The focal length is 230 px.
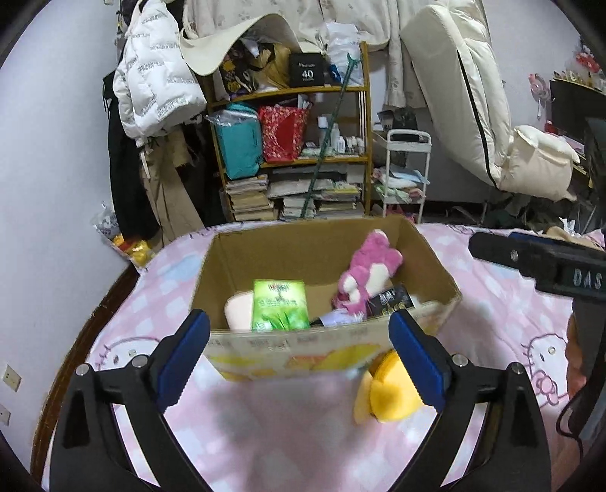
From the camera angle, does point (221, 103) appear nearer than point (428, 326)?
No

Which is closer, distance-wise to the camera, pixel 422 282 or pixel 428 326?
pixel 428 326

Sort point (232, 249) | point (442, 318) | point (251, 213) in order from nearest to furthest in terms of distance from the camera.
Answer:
point (442, 318) < point (232, 249) < point (251, 213)

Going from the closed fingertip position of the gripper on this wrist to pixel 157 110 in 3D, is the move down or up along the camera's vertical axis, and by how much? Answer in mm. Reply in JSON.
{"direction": "up", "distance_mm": 457}

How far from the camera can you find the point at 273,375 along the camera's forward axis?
0.22 meters

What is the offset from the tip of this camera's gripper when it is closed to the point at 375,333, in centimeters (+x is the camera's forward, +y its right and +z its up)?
(4.9, 6.4, -3.9)

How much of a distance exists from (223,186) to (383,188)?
72.2 centimetres

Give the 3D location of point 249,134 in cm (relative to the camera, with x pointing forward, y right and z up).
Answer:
(86.8, -20.7, 46.1)

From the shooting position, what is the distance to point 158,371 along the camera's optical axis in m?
0.06

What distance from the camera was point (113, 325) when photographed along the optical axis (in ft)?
1.00

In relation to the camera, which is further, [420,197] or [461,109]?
[420,197]

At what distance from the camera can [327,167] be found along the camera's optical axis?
106.4 centimetres

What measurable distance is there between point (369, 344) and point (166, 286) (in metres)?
0.36

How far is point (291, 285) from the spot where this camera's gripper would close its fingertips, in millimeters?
104

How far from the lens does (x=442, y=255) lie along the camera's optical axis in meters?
0.39

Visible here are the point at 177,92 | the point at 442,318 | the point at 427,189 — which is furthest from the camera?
the point at 427,189

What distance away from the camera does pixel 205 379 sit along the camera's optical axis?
0.745 feet

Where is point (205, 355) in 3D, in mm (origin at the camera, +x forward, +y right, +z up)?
(184, -85, -99)

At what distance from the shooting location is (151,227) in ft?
2.96

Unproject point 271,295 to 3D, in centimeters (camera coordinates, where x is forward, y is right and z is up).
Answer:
(22.0, -2.7, -4.6)

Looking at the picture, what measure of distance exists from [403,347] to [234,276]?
260 mm

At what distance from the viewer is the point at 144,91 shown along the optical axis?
0.50m

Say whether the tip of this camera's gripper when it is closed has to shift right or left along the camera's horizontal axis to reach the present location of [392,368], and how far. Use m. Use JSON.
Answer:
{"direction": "right", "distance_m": 0.085}

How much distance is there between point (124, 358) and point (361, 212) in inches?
43.61

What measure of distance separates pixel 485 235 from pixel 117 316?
1.722 ft

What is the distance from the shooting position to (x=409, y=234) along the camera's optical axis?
26.8 cm

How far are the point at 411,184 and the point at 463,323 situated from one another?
0.76 metres
